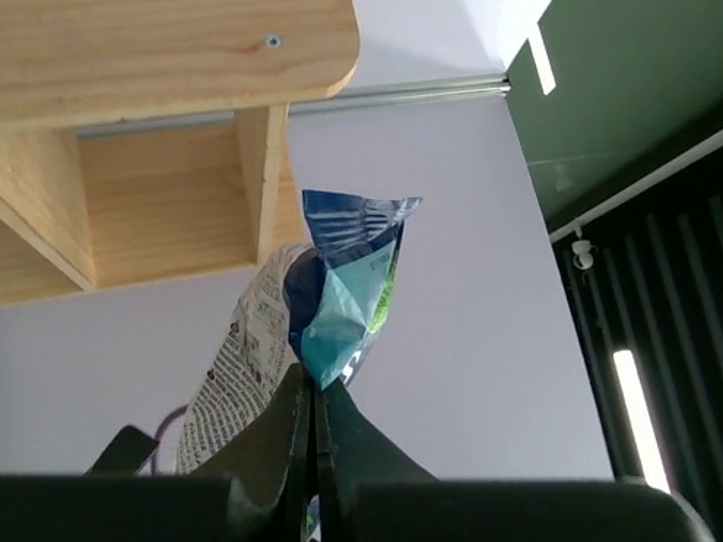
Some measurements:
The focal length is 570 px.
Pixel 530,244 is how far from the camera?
About 994 mm from the camera.

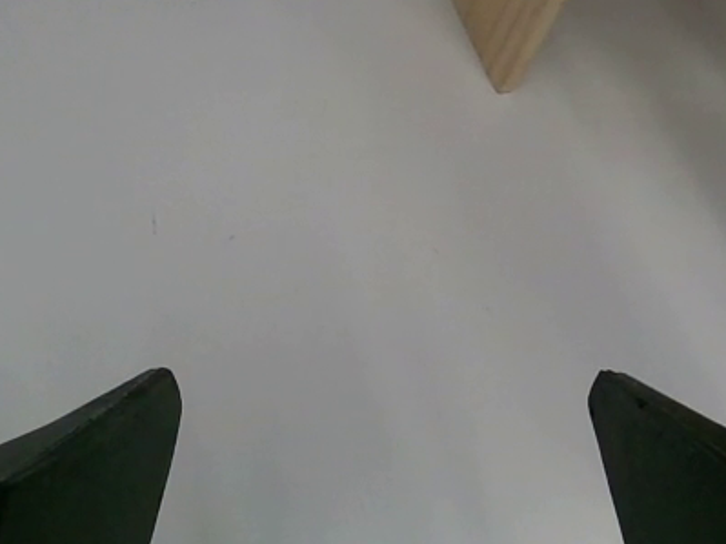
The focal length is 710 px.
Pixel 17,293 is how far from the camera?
About 403 mm from the camera.

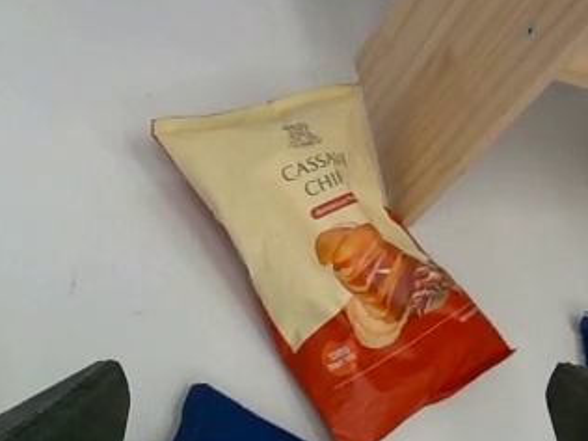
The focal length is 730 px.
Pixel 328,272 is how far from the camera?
About 525 mm from the camera.

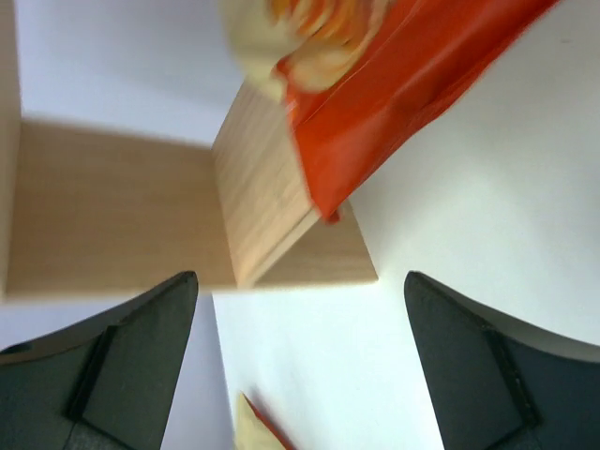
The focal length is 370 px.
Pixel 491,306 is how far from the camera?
About 383 mm from the camera.

